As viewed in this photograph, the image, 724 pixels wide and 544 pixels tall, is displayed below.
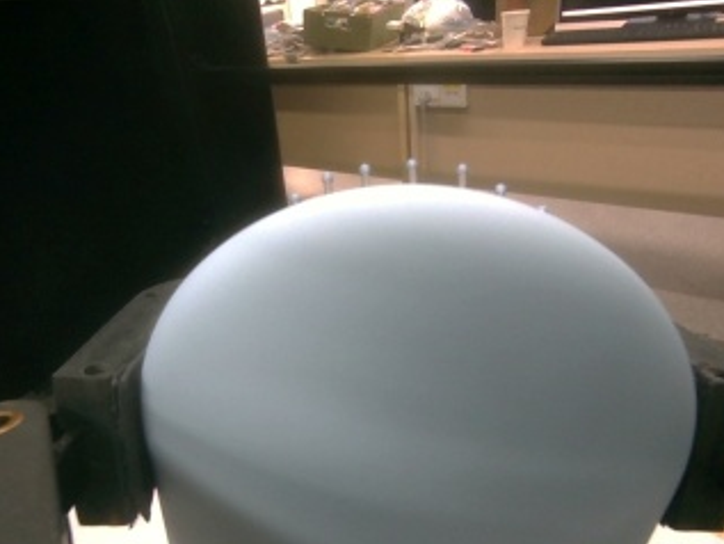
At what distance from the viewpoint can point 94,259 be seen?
1267 millimetres

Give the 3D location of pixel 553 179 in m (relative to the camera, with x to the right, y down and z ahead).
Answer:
(0.573, -0.278, 1.523)

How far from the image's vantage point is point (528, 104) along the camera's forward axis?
1441 millimetres

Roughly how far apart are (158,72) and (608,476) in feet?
4.823

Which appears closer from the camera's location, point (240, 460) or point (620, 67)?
point (240, 460)

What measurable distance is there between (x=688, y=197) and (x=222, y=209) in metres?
1.313

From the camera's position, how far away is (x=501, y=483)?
0.063 metres

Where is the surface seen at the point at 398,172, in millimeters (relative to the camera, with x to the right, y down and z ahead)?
(126, -352, 1770)

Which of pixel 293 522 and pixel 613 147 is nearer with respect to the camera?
pixel 293 522

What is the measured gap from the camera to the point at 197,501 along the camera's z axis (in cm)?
6.9

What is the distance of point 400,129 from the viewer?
1670 millimetres

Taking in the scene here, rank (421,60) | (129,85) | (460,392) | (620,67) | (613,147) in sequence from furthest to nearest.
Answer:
(613,147) > (129,85) > (421,60) > (620,67) > (460,392)

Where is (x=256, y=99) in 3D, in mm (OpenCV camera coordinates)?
(-281, -459, 1303)

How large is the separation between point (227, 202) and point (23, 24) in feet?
2.158

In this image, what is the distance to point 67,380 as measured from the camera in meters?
0.067

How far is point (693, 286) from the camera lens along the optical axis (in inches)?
66.36

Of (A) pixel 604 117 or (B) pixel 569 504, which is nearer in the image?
(B) pixel 569 504

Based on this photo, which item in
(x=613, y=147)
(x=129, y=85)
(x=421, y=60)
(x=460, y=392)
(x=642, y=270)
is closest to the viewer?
(x=460, y=392)

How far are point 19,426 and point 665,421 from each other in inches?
3.36

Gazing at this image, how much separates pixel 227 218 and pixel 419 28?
3.035 ft

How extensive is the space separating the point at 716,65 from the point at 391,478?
39.41 inches

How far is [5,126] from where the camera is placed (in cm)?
103.4

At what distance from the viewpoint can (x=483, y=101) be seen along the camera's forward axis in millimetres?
1500
